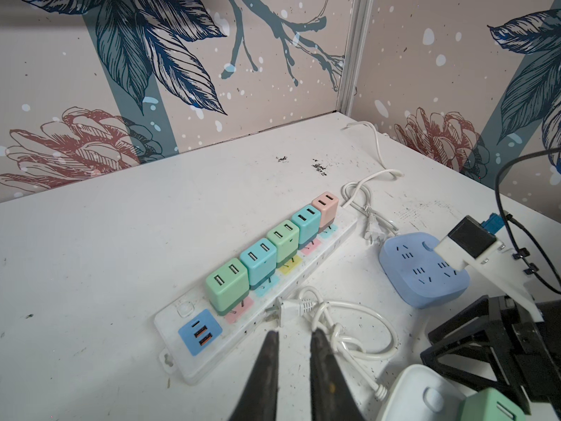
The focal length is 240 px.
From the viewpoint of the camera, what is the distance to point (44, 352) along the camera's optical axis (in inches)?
10.65

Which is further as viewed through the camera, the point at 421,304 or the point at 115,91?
the point at 115,91

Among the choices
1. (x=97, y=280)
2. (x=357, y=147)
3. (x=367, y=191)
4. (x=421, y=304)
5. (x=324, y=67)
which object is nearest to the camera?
(x=421, y=304)

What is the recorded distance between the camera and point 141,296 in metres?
0.32

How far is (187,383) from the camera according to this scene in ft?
0.78

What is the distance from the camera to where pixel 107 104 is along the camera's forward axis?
0.48 m

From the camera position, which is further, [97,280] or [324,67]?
[324,67]

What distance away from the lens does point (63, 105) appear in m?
0.45

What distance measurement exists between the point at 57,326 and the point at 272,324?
0.25 meters

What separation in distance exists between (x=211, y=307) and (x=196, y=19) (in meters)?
0.53

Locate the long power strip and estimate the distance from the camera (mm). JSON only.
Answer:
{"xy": [171, 320], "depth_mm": 265}

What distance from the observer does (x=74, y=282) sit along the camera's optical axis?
329 millimetres

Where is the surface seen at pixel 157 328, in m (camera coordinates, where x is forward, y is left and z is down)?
(0.261, 0.129, 0.116)

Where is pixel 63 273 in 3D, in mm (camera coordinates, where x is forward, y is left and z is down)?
(339, 292, 80)

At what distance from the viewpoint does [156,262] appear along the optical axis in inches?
13.96

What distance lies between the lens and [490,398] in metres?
0.18

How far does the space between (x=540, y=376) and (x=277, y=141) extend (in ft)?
1.89

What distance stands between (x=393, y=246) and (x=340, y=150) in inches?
12.77
